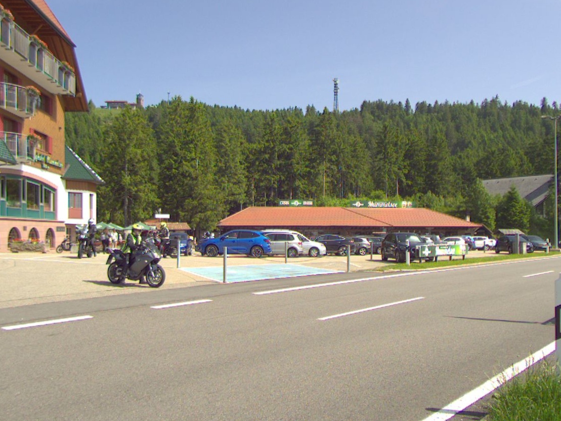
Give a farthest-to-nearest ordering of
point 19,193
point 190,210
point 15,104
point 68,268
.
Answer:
point 190,210
point 19,193
point 15,104
point 68,268

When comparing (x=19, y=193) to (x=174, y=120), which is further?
(x=174, y=120)

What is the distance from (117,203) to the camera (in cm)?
7645

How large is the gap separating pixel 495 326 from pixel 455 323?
568 millimetres

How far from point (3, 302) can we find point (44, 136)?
31.1 meters

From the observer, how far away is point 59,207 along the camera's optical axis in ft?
131

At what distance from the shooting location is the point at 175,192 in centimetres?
6881

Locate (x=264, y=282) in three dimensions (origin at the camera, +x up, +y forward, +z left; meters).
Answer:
(-1.87, 13.45, 0.43)

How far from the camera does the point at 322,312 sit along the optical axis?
28.7 ft

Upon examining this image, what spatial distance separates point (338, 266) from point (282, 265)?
2.19 metres

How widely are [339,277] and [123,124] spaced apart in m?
58.3

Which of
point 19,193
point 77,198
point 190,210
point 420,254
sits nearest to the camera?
point 420,254

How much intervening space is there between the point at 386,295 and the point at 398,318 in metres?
2.84

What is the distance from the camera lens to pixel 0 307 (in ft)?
30.3

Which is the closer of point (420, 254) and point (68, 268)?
point (68, 268)

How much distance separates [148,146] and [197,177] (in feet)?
42.5

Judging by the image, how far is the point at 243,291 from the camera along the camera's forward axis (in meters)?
11.7

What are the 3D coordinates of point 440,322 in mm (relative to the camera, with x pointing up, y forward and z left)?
(-1677, 7885, -2482)

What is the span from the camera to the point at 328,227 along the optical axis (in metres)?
76.2

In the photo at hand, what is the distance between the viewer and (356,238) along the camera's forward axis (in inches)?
1562

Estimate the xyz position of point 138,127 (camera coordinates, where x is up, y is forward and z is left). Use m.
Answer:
(12.04, 74.71, 21.54)

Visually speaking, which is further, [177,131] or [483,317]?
[177,131]

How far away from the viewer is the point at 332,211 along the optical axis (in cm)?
7563
